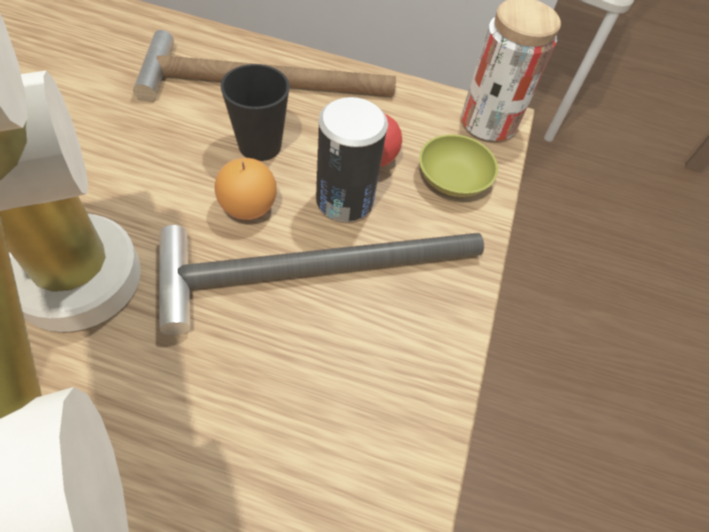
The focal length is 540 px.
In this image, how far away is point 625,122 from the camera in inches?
70.68

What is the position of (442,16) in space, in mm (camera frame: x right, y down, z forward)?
(170, -481, 1046)

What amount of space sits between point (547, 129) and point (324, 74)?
125.0 centimetres

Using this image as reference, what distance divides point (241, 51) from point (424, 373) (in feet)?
1.68

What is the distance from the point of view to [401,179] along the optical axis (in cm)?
64.2

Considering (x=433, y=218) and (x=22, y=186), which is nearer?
(x=22, y=186)

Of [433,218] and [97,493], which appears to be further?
[433,218]

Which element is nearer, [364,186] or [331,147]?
[331,147]

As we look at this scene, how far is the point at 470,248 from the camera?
1.865 feet

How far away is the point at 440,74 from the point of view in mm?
1147

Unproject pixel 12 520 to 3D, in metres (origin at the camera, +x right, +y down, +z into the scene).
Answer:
(-0.117, 0.088, 0.186)

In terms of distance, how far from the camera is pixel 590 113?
1.80m

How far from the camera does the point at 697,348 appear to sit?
134.5 centimetres

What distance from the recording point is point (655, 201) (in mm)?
1609

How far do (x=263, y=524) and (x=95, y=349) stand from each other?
219mm

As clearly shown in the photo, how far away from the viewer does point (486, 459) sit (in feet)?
3.78

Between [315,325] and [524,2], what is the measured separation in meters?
0.42

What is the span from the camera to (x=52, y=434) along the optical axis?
0.20 m

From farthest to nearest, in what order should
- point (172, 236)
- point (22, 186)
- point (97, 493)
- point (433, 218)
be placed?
point (433, 218)
point (172, 236)
point (22, 186)
point (97, 493)

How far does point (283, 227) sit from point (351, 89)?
0.23 meters

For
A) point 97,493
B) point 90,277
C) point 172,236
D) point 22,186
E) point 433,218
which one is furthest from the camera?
point 433,218

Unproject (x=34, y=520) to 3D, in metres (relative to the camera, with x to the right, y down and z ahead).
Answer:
(-0.111, 0.088, 0.188)

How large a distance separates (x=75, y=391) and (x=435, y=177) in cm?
48.7
